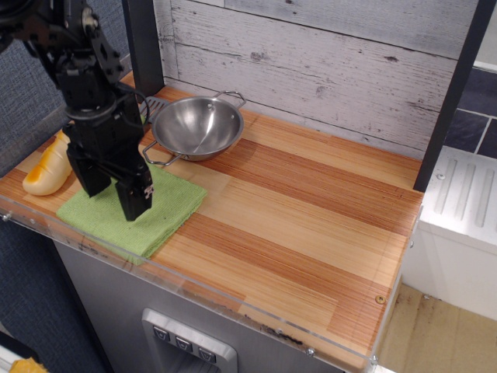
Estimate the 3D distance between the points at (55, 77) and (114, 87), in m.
0.043
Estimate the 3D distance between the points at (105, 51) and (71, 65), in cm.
2.6
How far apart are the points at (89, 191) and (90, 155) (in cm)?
6.5
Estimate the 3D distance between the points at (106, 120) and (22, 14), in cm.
12.6
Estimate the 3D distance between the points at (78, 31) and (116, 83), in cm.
6.5
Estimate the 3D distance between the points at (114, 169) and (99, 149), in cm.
2.9
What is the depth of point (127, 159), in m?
0.389
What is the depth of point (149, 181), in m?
0.396
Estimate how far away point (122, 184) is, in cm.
39.1
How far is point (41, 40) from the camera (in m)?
0.303
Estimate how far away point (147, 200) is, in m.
0.431
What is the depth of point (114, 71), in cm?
36.3
